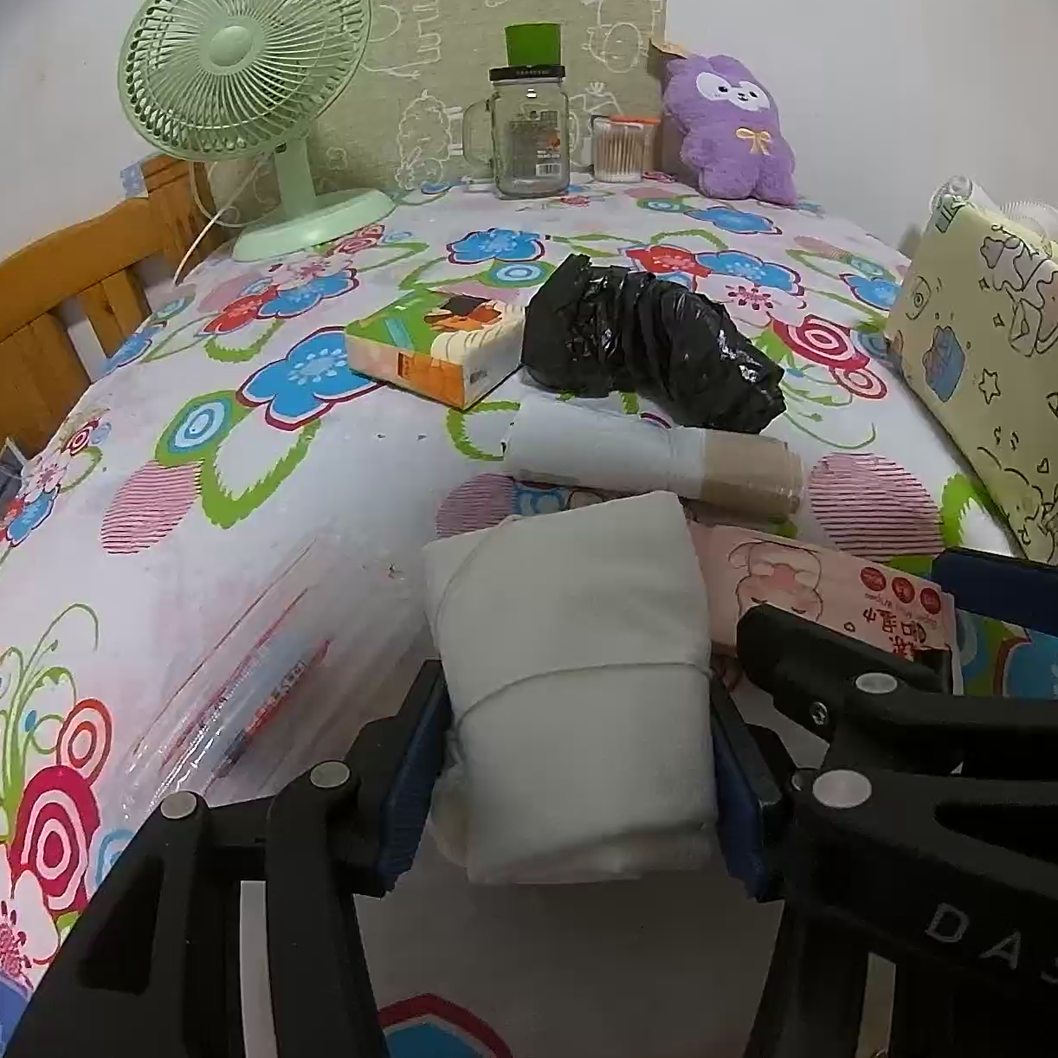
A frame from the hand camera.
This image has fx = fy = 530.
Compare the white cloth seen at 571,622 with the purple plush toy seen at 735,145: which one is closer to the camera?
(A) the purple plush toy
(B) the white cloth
(B)
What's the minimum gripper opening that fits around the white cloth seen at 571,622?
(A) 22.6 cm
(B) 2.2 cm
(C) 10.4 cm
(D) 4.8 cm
(D)
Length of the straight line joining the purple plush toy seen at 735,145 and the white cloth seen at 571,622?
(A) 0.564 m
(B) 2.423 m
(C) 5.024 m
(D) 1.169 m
(A)
